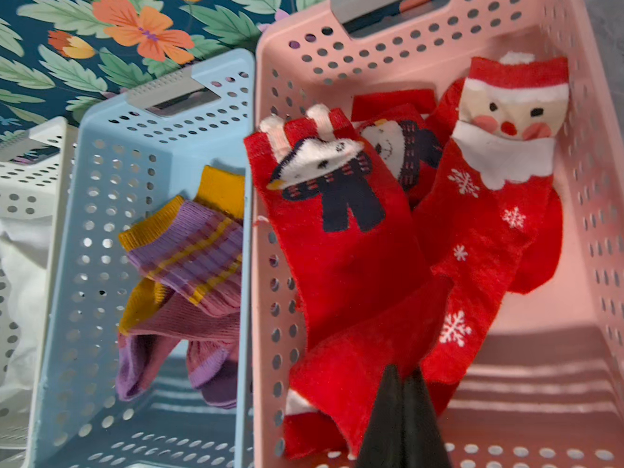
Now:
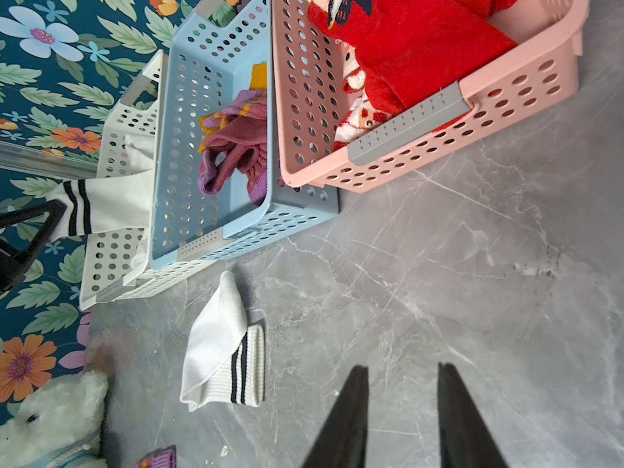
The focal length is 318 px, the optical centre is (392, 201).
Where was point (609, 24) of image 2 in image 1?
out of view
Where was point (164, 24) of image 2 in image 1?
[69, 66]
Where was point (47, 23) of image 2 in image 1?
out of view
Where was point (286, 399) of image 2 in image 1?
out of view
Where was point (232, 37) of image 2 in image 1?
[178, 126]
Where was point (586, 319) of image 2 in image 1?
out of view
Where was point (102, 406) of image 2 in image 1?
out of view
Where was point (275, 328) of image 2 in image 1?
out of view
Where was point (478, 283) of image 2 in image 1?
out of view
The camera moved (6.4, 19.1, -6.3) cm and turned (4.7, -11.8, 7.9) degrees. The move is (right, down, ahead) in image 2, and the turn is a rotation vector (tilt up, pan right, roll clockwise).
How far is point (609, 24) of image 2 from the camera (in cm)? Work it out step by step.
Match in image 1: out of view, so can't triangulate
Estimated depth ≈ 21.2 cm
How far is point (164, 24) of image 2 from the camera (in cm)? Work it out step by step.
Match in image 1: (69, 66)
Lens distortion: small, but non-square pixels can throw off triangulation
Estimated depth ≈ 48.6 cm
